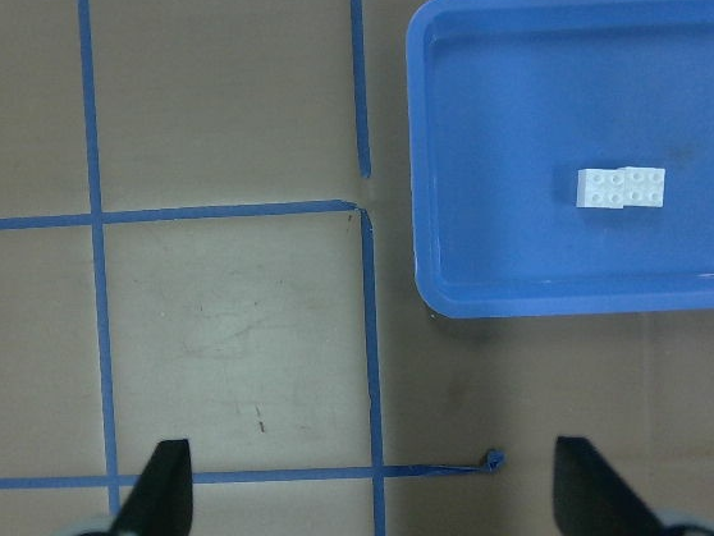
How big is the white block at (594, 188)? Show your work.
Real span ≈ 3.7 cm
Endpoints: (577, 188), (623, 188)
Apparent span = 623 − 577 = 46 px
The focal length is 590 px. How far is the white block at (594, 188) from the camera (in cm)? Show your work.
Depth = focal length × real span ÷ apparent span = 590 × 3.7 ÷ 46 = 47.5 cm
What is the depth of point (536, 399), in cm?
52.6
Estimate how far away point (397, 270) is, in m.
0.527
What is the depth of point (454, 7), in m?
0.485
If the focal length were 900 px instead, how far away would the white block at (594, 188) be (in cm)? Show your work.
Depth = focal length × real span ÷ apparent span = 900 × 3.7 ÷ 46 = 72.4 cm
